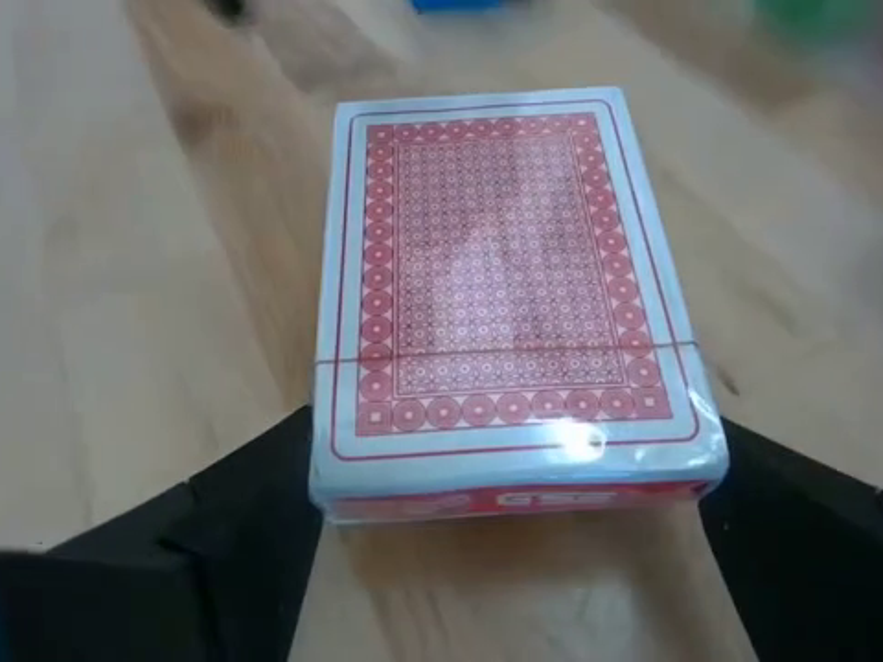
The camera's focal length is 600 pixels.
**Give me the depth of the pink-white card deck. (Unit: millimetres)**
Around 94 millimetres

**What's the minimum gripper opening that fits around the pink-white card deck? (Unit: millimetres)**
Around 61 millimetres

